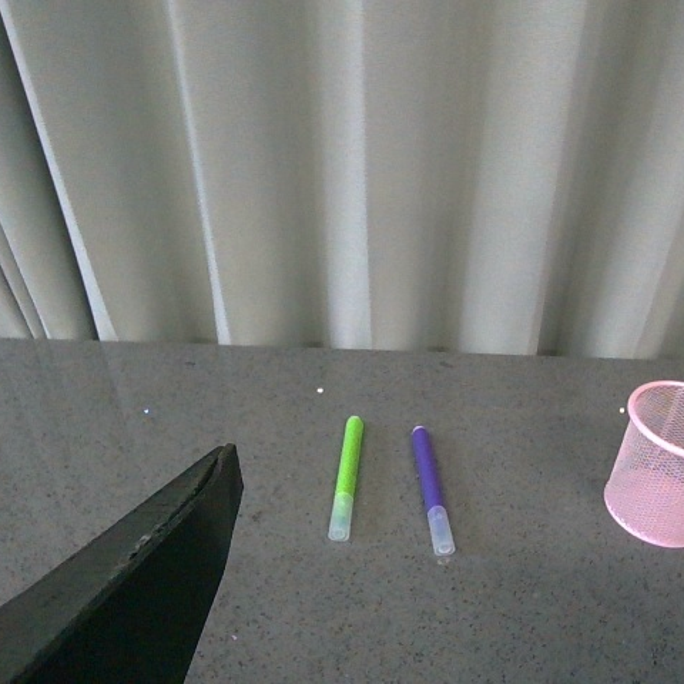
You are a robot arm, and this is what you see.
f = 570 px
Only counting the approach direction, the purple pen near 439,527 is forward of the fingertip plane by 23 cm.
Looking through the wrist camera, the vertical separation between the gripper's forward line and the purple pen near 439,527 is 26 cm down.
